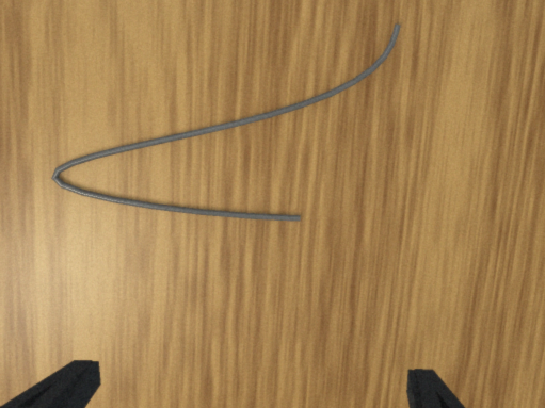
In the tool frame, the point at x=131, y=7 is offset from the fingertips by 11 cm to the left, 8 cm up and 26 cm forward.
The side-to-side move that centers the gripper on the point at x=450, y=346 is 10 cm to the right.
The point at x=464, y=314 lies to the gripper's right.
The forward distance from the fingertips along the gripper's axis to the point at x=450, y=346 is 29 cm.
